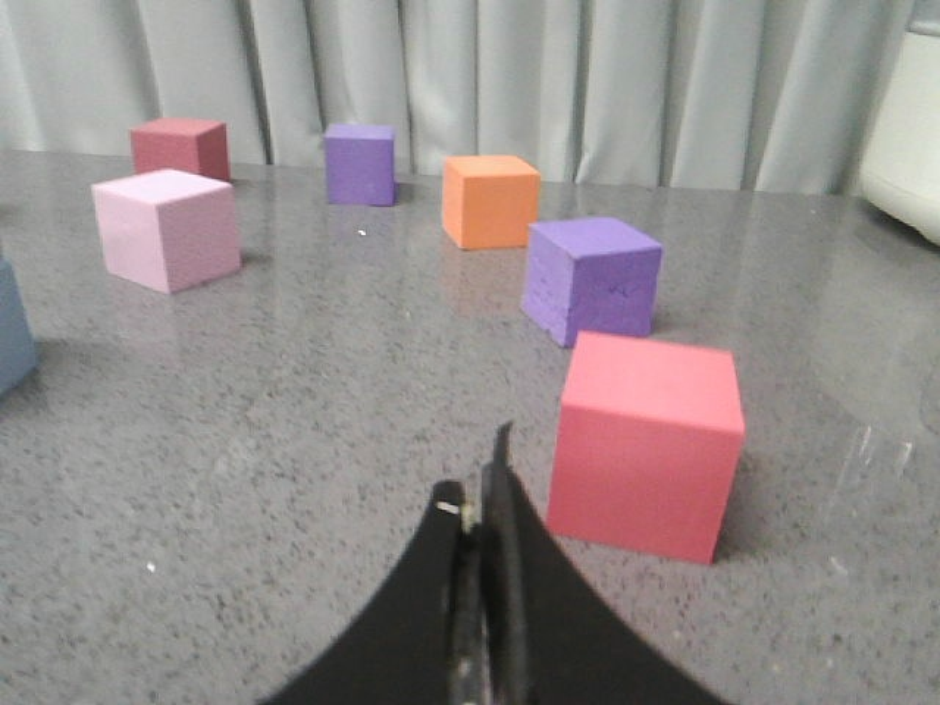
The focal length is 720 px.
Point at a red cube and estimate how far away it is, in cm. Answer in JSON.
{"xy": [651, 426], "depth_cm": 24.6}
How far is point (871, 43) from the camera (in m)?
0.69
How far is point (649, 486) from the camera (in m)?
0.26
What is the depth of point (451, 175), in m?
0.56
